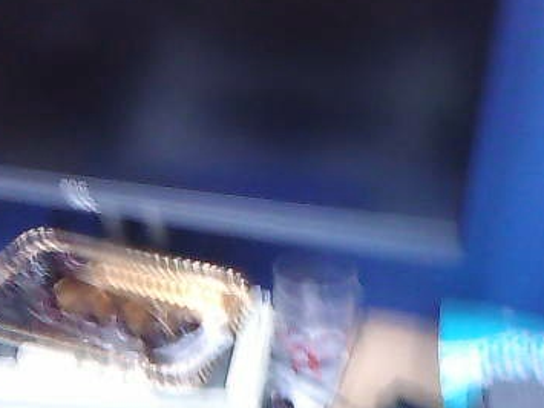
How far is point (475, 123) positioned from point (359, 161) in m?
0.087

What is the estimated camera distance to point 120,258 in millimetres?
655

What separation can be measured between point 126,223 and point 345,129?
11.27 inches

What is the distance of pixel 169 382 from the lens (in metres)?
0.558

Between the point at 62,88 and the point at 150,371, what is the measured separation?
230mm

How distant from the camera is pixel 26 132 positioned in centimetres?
57.1

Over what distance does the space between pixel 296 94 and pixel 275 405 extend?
0.866 ft

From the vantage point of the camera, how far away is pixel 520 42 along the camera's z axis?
557mm

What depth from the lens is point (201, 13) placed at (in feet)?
1.638

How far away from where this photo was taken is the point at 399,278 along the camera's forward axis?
26.73 inches

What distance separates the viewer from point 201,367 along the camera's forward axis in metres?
0.558

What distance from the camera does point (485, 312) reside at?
0.661m

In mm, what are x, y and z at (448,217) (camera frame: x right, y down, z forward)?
(129, 10, 506)

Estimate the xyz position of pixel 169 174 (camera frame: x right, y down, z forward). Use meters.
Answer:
(-0.080, -0.023, 0.553)

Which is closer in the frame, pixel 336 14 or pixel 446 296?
pixel 336 14

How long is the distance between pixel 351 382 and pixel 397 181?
0.204m

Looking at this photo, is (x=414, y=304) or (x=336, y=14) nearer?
(x=336, y=14)

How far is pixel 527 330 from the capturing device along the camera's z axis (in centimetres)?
63.0

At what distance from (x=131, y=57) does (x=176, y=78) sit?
0.037m

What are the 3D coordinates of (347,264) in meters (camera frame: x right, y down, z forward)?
(0.072, 0.058, 0.665)
